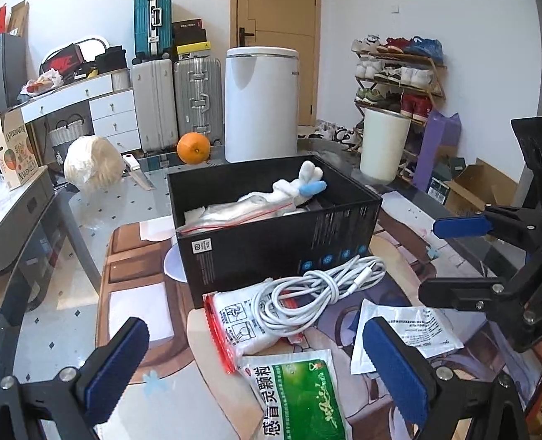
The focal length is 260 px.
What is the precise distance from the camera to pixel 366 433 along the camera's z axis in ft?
0.365

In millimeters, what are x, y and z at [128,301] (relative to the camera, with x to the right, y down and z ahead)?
(-127, 71, 193)

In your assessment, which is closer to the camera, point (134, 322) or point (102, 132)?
point (134, 322)

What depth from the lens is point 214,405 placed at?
12.8cm

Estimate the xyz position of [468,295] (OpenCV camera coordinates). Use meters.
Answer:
(0.105, 0.036, 0.101)

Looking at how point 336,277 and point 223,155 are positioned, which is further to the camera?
point 223,155

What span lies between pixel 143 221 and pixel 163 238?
0.190ft

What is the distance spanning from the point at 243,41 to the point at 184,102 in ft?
3.078

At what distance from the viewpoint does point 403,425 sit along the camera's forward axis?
0.368 ft

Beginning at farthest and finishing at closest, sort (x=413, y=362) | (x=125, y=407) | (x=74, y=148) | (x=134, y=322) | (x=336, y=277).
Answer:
1. (x=74, y=148)
2. (x=336, y=277)
3. (x=125, y=407)
4. (x=134, y=322)
5. (x=413, y=362)

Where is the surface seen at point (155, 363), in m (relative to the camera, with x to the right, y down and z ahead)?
(-0.083, 0.102, 0.148)

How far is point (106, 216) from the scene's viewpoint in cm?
31.4

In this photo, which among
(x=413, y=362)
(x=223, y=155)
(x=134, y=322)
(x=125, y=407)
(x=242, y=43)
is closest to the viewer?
(x=413, y=362)

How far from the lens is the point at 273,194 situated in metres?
0.291

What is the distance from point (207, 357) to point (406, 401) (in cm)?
14.0

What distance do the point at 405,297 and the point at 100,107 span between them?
6.627 feet

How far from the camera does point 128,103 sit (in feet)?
4.931

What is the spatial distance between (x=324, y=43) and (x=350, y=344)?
2818 millimetres

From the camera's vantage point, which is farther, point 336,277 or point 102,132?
point 102,132

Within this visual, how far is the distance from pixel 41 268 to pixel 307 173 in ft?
1.146

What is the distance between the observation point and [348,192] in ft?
0.839

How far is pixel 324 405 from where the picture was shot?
0.125 m

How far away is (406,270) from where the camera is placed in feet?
0.802
